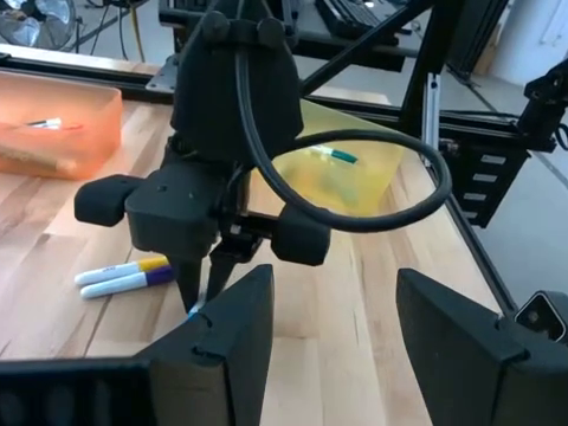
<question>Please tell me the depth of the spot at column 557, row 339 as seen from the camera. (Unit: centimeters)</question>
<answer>Approximately 29.2 centimeters.</answer>
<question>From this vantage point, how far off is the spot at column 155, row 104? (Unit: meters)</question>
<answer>0.632 meters or so.</answer>
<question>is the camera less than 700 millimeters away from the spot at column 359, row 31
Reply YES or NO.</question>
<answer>NO.</answer>
